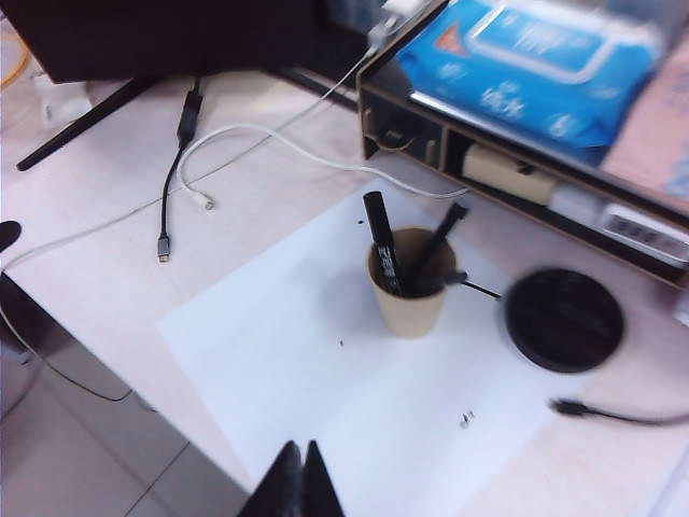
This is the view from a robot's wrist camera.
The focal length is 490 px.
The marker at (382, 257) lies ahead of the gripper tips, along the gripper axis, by 29 cm.
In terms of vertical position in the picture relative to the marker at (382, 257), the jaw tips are further down.
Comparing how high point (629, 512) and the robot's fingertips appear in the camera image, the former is lower.
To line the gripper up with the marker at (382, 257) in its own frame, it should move 3 cm to the right and 13 cm down.
